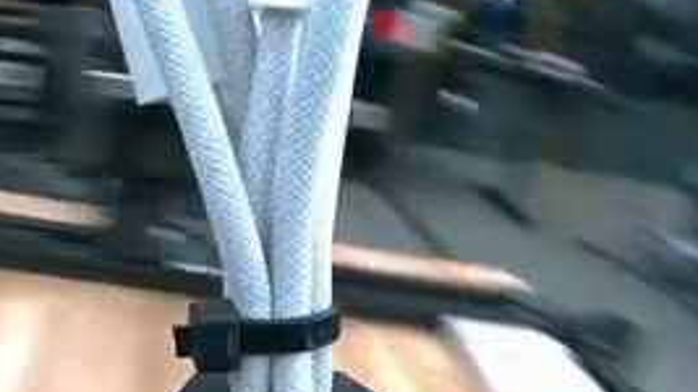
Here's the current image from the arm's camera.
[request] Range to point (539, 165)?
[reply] 4515 millimetres
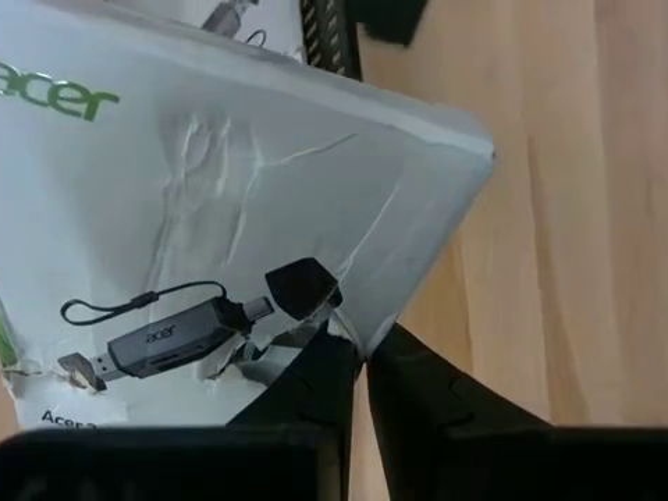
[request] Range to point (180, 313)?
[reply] 92 millimetres
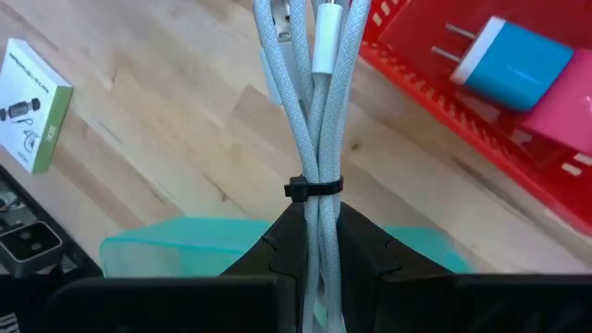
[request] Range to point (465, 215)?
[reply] 189 millimetres
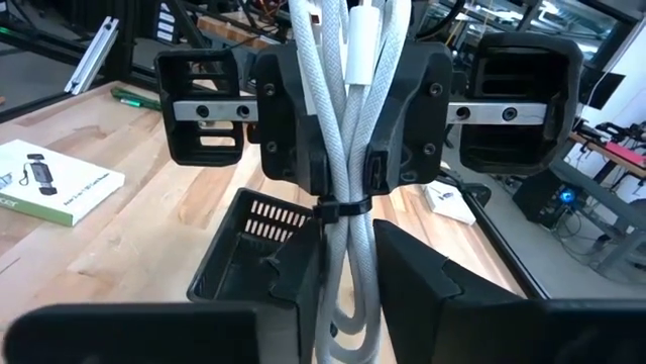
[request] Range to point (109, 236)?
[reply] 308 millimetres
